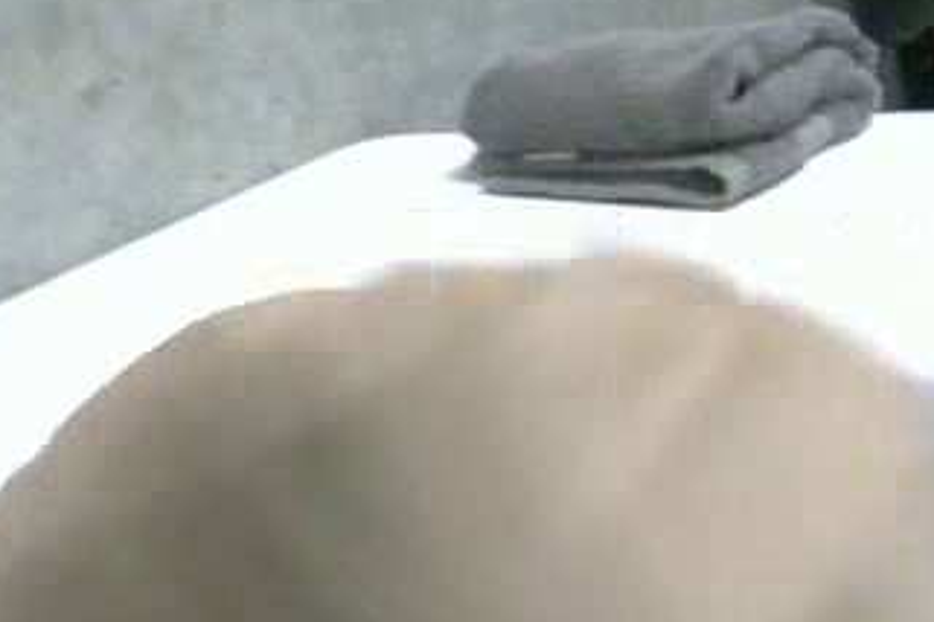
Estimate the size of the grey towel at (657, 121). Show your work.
True span ≈ 23.0 cm
Opposite edges: (478, 144), (879, 94)
Apparent span = √((879 - 478)² + (144 - 94)²) = 404 px
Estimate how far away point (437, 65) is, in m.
1.039
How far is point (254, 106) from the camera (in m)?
0.881
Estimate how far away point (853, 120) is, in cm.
62.6
